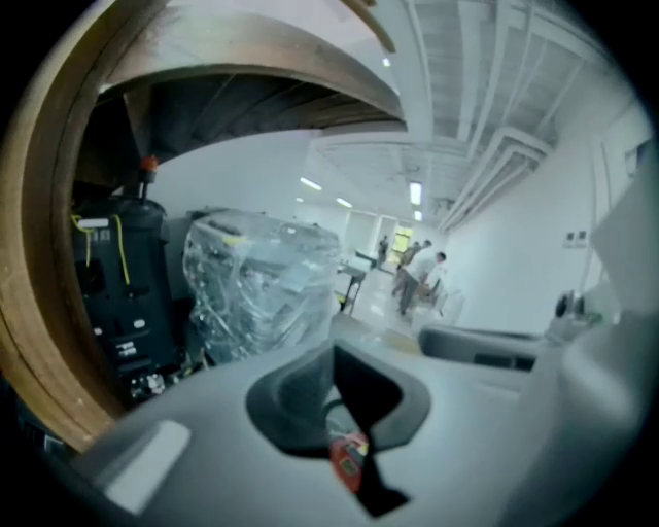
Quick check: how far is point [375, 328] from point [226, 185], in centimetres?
Looks like 236.3 cm.

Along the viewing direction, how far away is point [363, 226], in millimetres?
That's 4770 mm.

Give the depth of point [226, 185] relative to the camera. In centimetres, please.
121.8 cm or so.

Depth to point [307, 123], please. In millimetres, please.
Looks like 1355 mm.

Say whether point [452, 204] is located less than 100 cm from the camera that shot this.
no

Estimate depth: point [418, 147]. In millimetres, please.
1504 mm, roughly.

